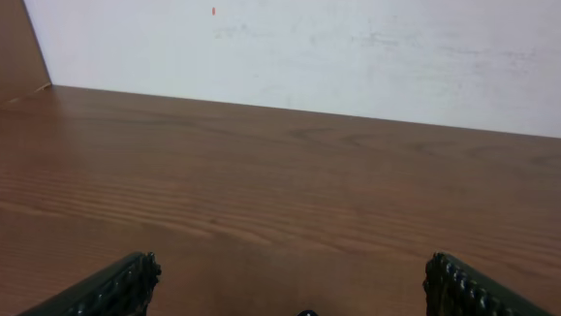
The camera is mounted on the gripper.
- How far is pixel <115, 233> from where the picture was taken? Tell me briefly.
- Around 0.326 meters.
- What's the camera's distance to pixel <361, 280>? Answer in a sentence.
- It's roughly 0.289 meters from the lens.
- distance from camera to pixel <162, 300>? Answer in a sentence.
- It's 0.265 meters away.
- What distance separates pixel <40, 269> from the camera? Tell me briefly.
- 0.286 meters.
